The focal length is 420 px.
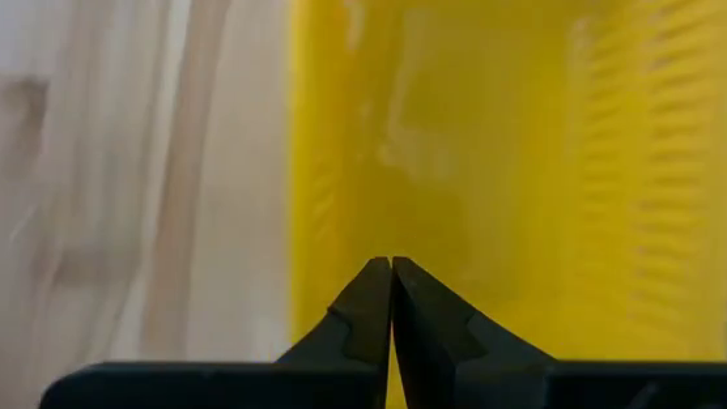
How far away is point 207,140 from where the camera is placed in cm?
16.9

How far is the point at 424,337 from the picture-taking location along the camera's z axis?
0.073m

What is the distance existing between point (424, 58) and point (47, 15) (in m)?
0.145

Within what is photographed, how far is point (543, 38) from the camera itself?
0.608ft

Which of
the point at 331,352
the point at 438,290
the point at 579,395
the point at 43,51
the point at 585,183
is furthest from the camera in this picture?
the point at 585,183

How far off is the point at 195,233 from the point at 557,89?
6.66 inches

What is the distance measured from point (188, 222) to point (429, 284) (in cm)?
12.1

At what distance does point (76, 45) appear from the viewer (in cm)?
15.7

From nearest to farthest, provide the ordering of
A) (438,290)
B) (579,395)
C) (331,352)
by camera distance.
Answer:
1. (579,395)
2. (331,352)
3. (438,290)

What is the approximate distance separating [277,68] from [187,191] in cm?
6.2

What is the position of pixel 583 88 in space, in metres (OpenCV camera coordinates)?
(0.099, -0.052, 0.191)

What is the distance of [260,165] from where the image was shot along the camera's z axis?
173 mm

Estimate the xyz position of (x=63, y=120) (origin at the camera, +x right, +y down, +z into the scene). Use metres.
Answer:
(-0.116, -0.032, 0.160)

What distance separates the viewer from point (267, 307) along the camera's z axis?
0.182 m

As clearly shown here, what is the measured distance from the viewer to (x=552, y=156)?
0.629 ft

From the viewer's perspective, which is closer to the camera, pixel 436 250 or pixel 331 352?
pixel 331 352

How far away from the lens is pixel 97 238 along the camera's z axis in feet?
0.550

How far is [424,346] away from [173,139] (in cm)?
13.7

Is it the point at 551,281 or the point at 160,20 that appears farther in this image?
the point at 551,281

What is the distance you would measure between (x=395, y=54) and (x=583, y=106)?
90mm

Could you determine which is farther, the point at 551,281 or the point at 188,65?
the point at 551,281

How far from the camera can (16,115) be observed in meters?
0.158

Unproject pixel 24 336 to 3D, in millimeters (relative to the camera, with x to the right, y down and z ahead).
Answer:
(-138, 54, 168)
